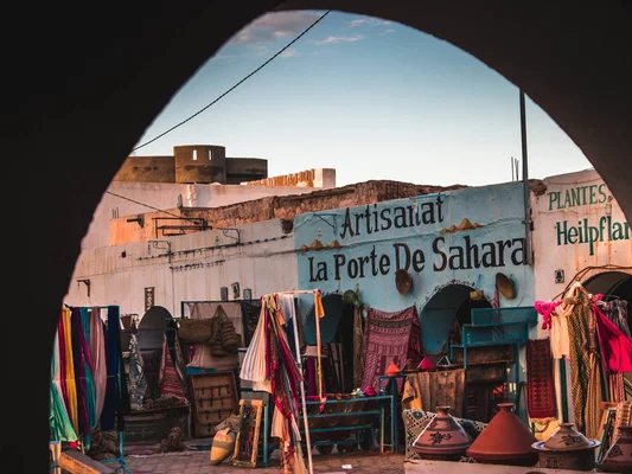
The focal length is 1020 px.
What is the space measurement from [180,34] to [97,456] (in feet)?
38.2

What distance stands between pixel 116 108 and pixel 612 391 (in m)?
10.8

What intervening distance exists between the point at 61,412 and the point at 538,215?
7374mm

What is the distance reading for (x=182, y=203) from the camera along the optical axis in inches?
1298

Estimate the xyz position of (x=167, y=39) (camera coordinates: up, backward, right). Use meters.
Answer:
(0.41, -2.09, -0.30)

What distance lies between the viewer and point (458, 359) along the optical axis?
15.0 metres

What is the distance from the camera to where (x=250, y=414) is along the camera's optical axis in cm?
1411

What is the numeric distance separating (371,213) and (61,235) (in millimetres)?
15363

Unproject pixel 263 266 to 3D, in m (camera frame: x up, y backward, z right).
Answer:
(-0.57, -20.07, -1.03)

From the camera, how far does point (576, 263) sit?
13.7 m

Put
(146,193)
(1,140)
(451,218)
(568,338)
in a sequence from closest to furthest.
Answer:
1. (1,140)
2. (568,338)
3. (451,218)
4. (146,193)

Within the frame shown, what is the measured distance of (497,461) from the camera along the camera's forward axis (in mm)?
7581

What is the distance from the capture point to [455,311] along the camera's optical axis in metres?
16.5

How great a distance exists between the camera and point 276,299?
12.5m

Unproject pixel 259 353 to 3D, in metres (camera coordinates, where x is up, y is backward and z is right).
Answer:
(-1.41, -12.28, -0.69)

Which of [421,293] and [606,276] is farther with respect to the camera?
[421,293]

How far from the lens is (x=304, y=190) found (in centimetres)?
3437

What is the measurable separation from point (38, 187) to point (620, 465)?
640 cm

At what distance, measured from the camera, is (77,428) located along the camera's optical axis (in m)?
10.2

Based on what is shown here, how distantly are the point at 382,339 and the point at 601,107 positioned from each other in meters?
13.5

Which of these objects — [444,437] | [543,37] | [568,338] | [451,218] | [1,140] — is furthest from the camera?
[451,218]

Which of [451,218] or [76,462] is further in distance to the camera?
[451,218]
